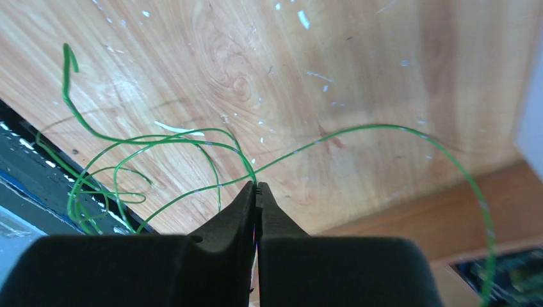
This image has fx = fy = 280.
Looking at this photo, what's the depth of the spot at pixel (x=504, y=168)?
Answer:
Approx. 17.0 cm
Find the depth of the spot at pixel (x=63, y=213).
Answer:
Approx. 28.7 cm
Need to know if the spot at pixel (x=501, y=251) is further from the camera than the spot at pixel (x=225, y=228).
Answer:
Yes
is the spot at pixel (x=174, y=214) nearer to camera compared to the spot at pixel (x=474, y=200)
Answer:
No
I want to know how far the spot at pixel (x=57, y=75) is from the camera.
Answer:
Approx. 17.0 cm
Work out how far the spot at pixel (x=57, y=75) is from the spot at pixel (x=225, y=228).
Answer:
Approx. 16.2 cm
